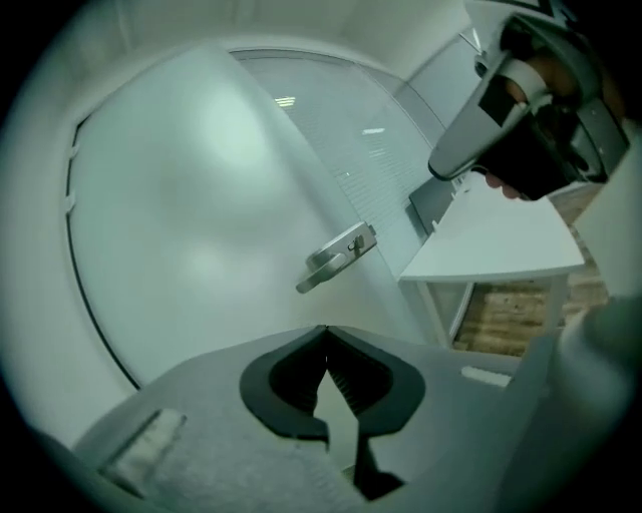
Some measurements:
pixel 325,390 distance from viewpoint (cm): 39.6
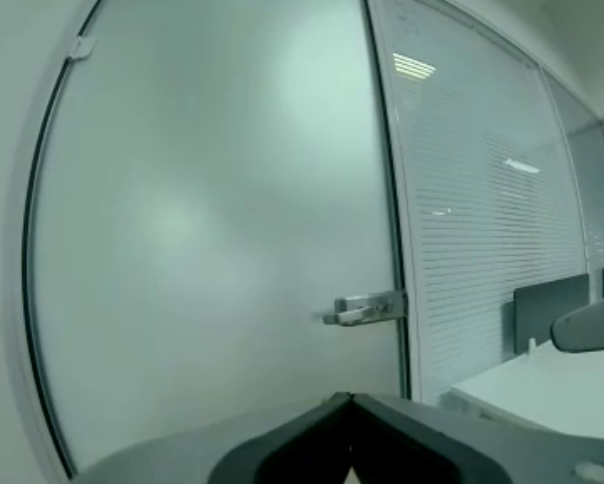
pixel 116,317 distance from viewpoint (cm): 43.9
